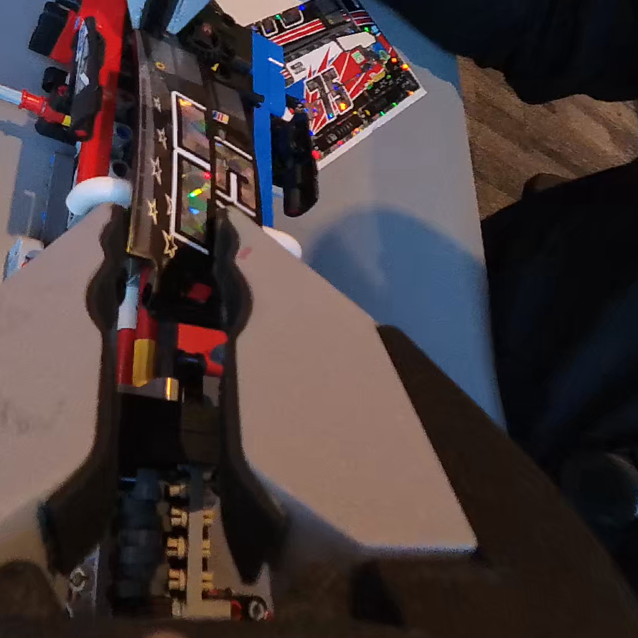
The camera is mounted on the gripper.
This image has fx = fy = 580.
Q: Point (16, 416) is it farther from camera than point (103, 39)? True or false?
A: false
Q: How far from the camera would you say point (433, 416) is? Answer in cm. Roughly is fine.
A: 9 cm
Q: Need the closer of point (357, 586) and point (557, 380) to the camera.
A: point (357, 586)
